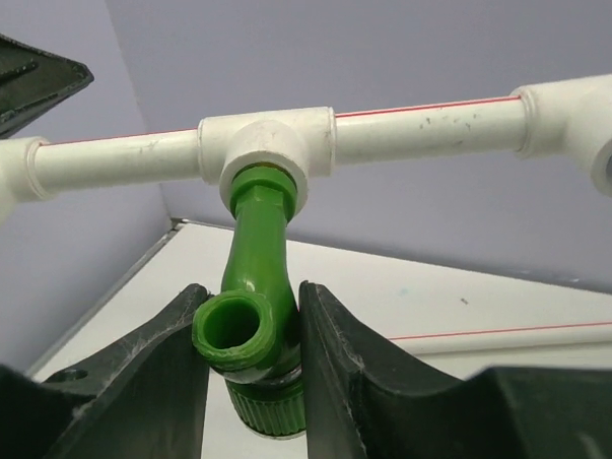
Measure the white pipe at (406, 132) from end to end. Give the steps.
Physical size ≈ 8.3 cm
Edges: (336, 139), (525, 122)
Size in pixels = √((525 - 336)² + (139 - 122)²) = 190 px
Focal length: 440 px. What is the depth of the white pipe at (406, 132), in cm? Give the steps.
Distance from the camera = focal length × physical size / size in pixels = 440 × 8.3 / 190 = 19.2 cm
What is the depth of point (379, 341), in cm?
9.7
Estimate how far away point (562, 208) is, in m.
0.57
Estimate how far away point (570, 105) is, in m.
0.18
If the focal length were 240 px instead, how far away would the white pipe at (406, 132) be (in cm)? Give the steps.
Distance from the camera = focal length × physical size / size in pixels = 240 × 8.3 / 190 = 10.5 cm
